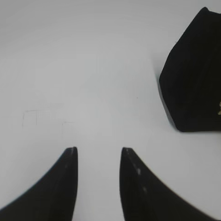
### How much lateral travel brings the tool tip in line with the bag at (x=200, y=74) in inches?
Right 5.0 inches.

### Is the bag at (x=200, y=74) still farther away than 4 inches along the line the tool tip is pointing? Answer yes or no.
Yes.

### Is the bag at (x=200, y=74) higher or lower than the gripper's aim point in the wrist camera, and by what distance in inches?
Up 0.3 inches.

